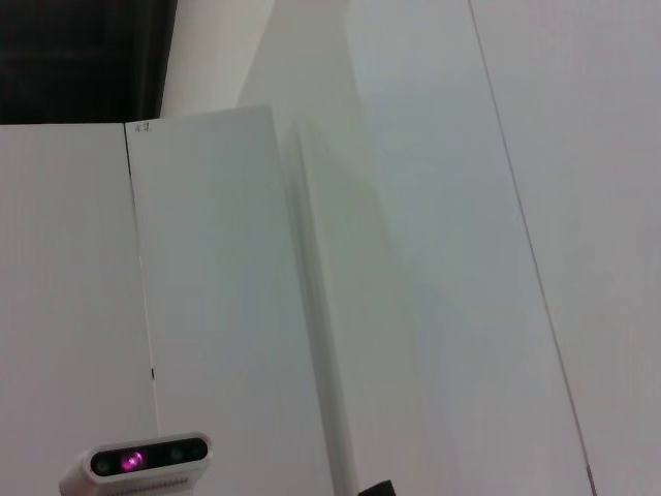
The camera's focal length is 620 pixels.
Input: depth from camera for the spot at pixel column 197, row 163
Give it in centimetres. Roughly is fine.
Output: 150
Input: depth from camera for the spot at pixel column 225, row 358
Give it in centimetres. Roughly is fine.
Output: 140
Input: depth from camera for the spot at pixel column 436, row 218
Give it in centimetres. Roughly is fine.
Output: 94
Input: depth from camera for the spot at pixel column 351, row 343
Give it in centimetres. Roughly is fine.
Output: 131
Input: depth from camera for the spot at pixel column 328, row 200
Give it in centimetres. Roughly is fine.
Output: 136
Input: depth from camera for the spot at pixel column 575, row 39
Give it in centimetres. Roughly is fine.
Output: 65
